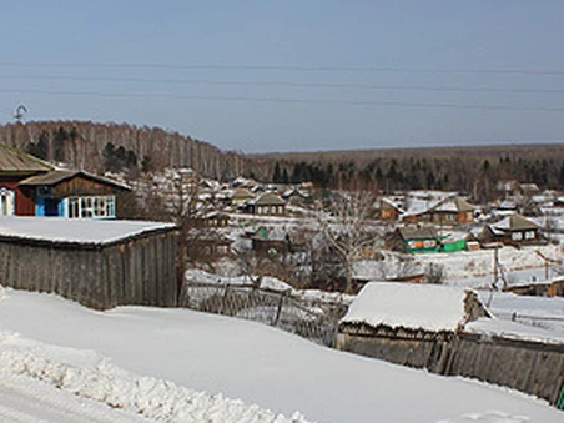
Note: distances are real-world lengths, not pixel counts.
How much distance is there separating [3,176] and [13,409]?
23.7m

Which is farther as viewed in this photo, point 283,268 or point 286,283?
point 283,268

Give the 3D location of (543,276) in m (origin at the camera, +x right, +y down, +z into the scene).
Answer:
(22.94, 5.70, 78.13)

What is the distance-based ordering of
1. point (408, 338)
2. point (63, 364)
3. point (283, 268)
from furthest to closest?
1. point (283, 268)
2. point (408, 338)
3. point (63, 364)

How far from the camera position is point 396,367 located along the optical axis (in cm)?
2109

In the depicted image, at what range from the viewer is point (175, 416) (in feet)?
51.2

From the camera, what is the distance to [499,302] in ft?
190

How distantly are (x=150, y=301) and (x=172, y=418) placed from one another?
10526 mm

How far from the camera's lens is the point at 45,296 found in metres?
24.3

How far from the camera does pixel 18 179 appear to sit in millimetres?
37496

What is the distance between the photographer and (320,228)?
237 ft

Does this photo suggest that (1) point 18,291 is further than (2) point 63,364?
Yes

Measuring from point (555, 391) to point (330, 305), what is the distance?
12.6 m

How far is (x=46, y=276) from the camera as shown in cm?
2483

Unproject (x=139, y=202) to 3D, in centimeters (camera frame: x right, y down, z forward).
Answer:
(-892, -55, 5633)

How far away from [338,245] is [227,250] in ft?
48.2

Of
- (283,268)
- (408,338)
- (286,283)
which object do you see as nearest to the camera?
(408,338)

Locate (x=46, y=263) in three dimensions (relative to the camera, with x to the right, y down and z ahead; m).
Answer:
(-6.46, 1.44, 24.83)

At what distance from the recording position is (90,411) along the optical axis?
50.8 feet

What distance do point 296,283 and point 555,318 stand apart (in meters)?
15.5

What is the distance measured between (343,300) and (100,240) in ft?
68.2

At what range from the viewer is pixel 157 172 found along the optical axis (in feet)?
245

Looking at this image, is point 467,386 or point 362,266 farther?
point 362,266
